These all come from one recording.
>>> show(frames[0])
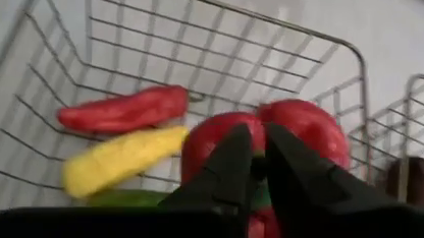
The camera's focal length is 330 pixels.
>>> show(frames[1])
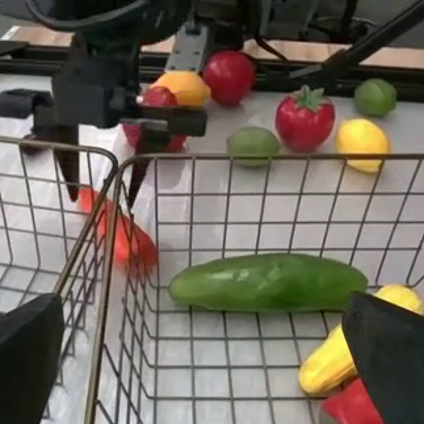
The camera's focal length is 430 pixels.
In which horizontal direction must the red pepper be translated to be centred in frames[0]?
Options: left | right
right
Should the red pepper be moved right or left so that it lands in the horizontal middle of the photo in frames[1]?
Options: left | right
left
